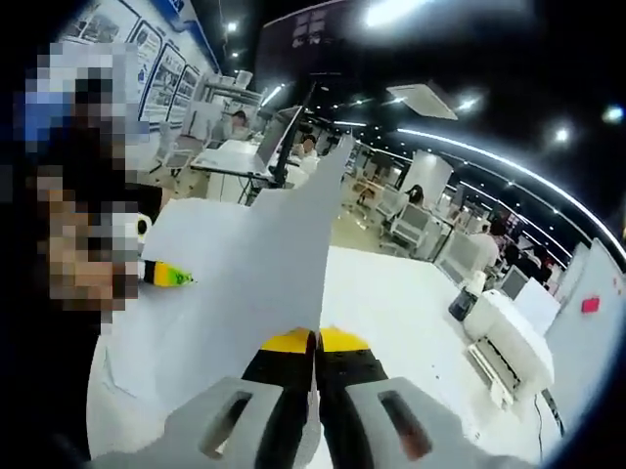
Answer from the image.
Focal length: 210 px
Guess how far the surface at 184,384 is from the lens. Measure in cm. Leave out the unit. 16.0
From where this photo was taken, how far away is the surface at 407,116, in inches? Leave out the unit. 134.0
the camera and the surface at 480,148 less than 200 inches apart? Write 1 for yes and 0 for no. 1
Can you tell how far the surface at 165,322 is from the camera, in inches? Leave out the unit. 7.8
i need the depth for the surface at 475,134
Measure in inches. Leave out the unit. 93.7
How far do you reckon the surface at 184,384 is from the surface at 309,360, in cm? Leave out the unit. 20.9
